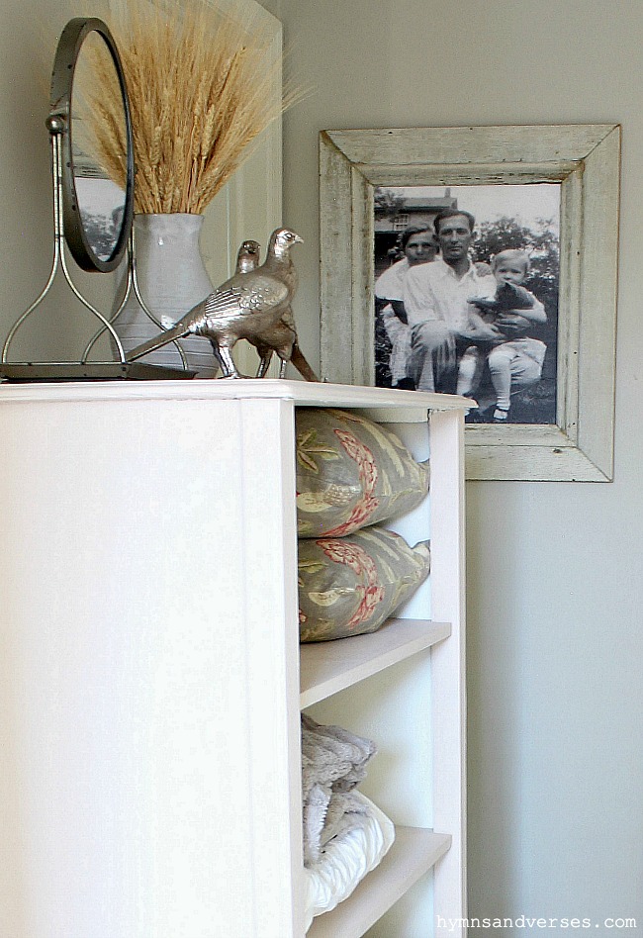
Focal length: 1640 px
The fuzzy gray throw blanket @ (329,783) and the floral patterned pillow @ (351,473) are forty-one centimetres apart.
In this image, the depth of the white ceramic vase @ (167,289) is roughly two hundred fifteen centimetres.
The fuzzy gray throw blanket @ (329,783) sits two hundred eighteen centimetres from the camera.
distance from the white ceramic vase @ (167,289) to the brass pheasant figurine @ (247,311) is roughly twenty centimetres
The actual distance between point (284,286) and point (356,31) is close to one hundred thirty-six centimetres.
